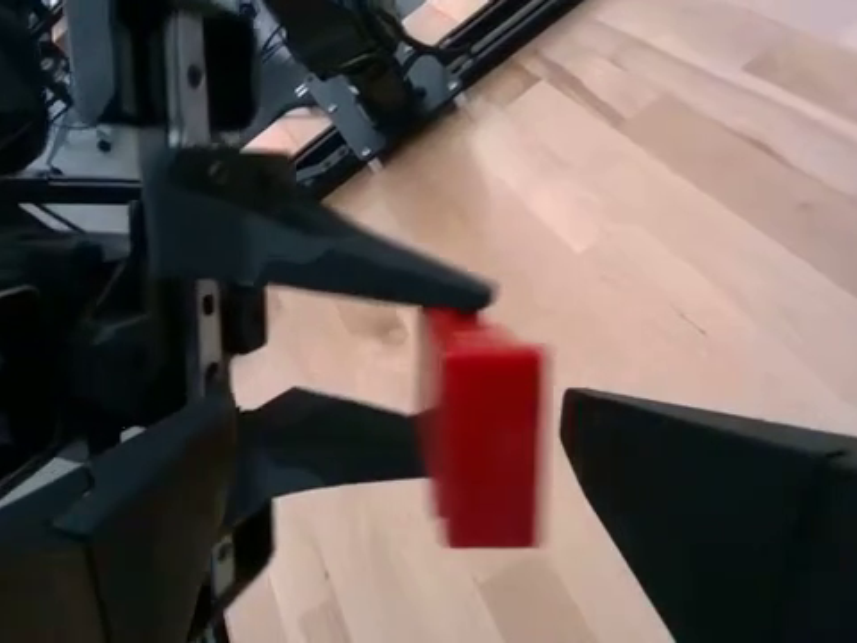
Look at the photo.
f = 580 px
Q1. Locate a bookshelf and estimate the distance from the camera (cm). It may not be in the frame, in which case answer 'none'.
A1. none

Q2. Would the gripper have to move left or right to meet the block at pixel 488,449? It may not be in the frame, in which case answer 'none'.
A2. right

